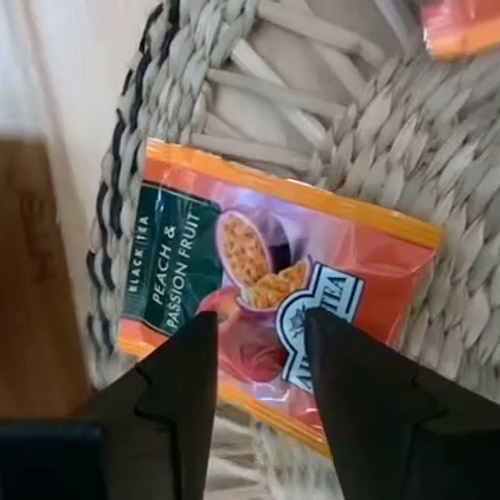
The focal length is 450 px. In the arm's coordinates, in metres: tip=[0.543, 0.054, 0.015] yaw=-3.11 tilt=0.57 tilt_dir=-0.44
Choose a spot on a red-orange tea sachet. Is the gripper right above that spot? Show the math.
Red-orange tea sachet: at (263, 300)
Spot straight below the gripper: (266, 333)
Error right in the image ≈ 0.000 m
Error up in the image ≈ 0.009 m
Image right, in the arm's axes = (cos(yaw), sin(yaw)) = (cos(-3.11), sin(-3.11)) = (-1.000, -0.032)
Image up, in the arm's axes = (-sin(yaw), cos(yaw)) = (0.032, -1.000)
Move = error right × image right + error up × image up = 0.000 × (-1.000, -0.032) + 0.009 × (0.032, -1.000) = (0.000, -0.009) m
New position = tip + move = (0.543, 0.054) + (0.000, -0.009) = (0.543, 0.045) m
Distance to move = √(0.000² + (-0.009)²) = 0.009 m
Lined up (within 0.02 m)? 0.009 < 0.02, so yes
